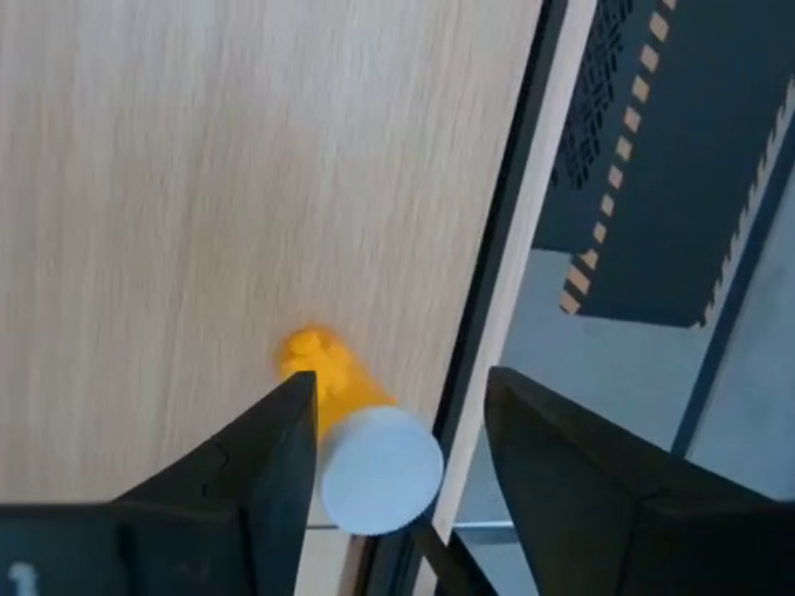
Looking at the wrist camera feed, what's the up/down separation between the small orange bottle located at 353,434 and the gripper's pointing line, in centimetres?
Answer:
down 0.4
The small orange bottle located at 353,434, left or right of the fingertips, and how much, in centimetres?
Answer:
left 1.0
